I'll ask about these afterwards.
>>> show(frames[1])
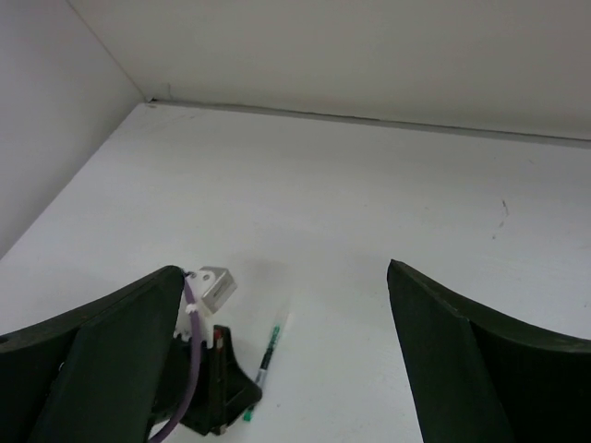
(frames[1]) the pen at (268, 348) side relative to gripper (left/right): Left
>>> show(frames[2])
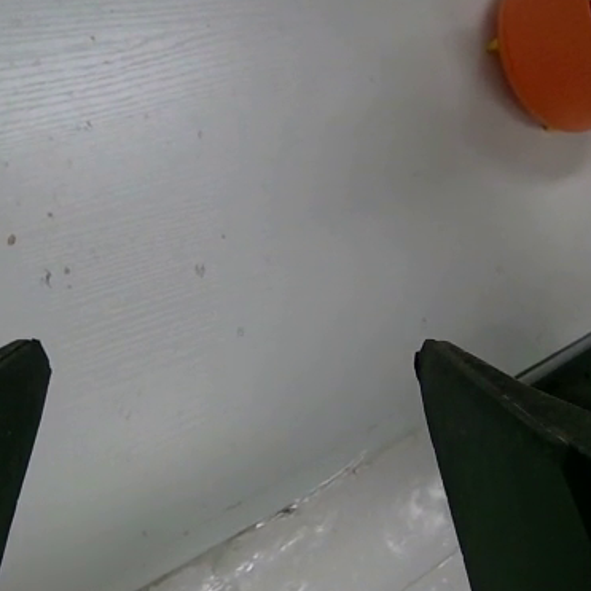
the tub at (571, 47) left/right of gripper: Right
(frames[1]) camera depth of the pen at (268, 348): 45.7 centimetres
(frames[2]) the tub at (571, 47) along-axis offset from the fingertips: 32.2 centimetres
